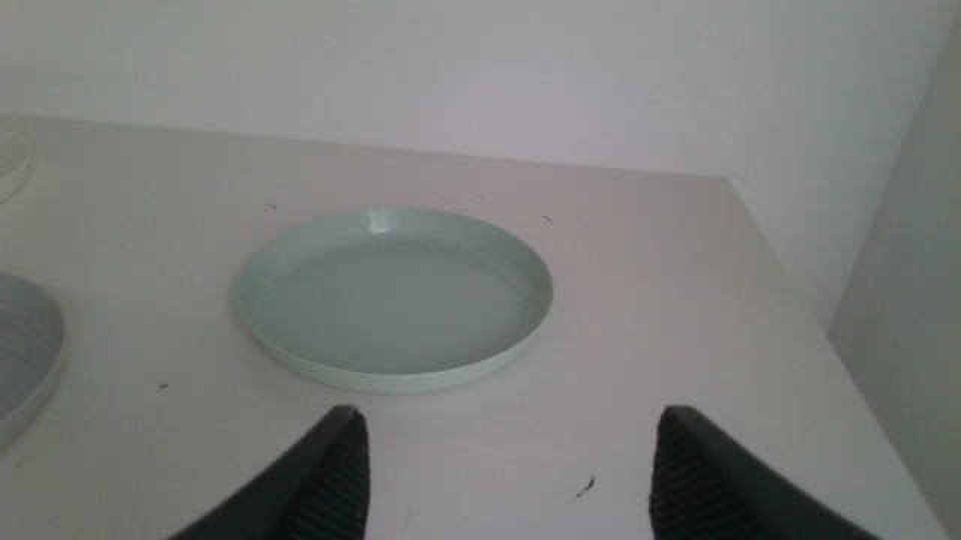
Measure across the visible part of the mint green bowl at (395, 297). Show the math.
Real size ≈ 18.0 cm
Edges: (237, 300), (550, 300)
Size in pixels = 550 - 237 = 313 px
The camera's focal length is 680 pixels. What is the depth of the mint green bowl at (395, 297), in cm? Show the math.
Depth = focal length · real size / size in pixels = 680 · 18.0 / 313 = 39.1 cm
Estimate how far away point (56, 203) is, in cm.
50.2
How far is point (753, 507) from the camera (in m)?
0.083
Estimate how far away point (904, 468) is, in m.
0.317
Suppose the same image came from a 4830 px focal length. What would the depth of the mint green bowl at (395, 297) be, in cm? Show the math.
Depth = focal length · real size / size in pixels = 4830 · 18.0 / 313 = 277.8 cm
